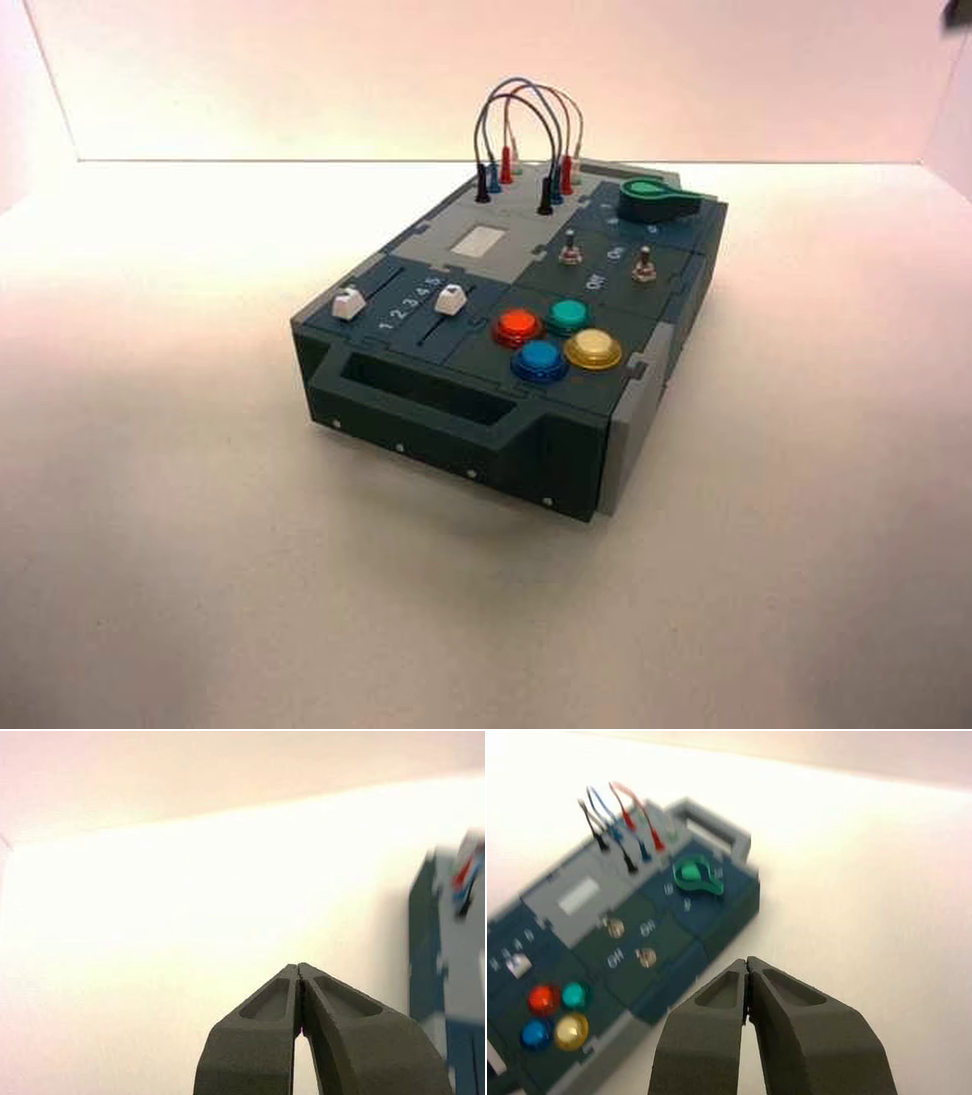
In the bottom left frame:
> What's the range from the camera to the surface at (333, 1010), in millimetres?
91 millimetres
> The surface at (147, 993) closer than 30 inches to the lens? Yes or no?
Yes
